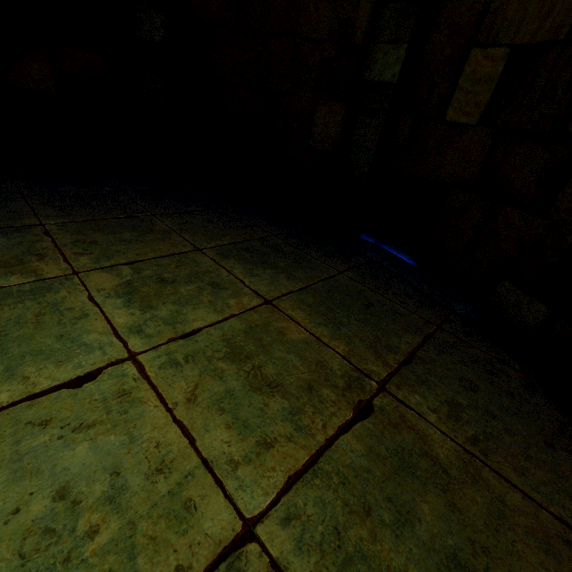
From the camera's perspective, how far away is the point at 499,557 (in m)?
1.19

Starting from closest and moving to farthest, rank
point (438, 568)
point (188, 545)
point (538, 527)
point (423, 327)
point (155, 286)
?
1. point (188, 545)
2. point (438, 568)
3. point (538, 527)
4. point (155, 286)
5. point (423, 327)

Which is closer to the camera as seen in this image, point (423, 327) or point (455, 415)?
point (455, 415)

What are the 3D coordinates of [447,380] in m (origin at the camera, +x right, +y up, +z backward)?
(1.16, -0.68, -2.05)

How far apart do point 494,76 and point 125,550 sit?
4227mm

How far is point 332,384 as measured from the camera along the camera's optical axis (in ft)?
5.98

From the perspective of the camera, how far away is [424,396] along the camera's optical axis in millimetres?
1881

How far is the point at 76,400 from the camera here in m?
1.43

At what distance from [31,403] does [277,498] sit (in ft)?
4.10

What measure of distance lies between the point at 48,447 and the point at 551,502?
240 centimetres

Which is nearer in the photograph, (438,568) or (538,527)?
(438,568)

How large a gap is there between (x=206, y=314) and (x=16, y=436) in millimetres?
1184

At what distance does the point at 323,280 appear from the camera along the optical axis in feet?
9.87

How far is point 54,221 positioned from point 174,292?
1.85m

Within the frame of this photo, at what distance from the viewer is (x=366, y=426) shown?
1.61m

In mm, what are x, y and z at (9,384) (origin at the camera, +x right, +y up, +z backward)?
(-1394, -498, -1441)

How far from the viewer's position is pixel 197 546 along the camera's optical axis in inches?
41.4

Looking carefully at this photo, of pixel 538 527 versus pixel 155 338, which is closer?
pixel 538 527

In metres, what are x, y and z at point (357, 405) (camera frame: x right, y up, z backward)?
(0.43, -0.72, -1.72)

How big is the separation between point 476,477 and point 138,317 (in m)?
2.23

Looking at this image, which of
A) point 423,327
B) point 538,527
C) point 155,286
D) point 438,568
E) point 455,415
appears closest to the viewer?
point 438,568

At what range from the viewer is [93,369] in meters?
1.60

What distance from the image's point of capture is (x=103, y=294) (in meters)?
2.17
